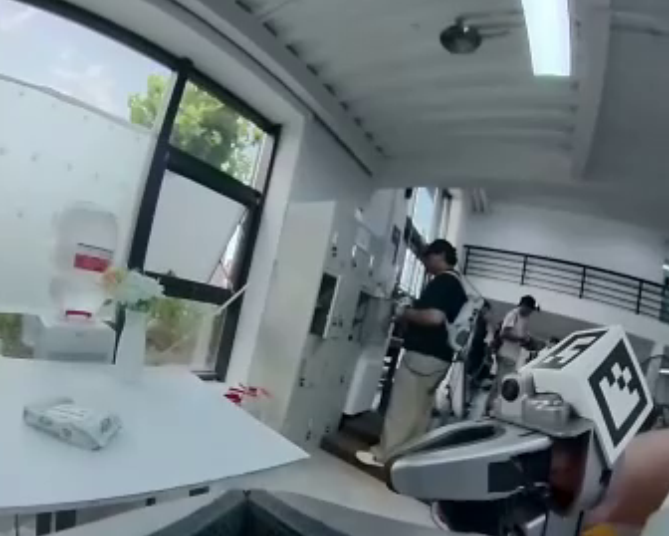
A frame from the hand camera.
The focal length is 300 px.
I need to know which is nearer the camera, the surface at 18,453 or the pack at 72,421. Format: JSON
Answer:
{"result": "surface at 18,453"}
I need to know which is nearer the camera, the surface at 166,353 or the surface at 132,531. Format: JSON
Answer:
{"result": "surface at 132,531"}
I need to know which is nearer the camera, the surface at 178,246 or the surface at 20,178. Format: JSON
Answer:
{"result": "surface at 20,178"}
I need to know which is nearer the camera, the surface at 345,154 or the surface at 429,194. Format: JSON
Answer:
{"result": "surface at 345,154"}
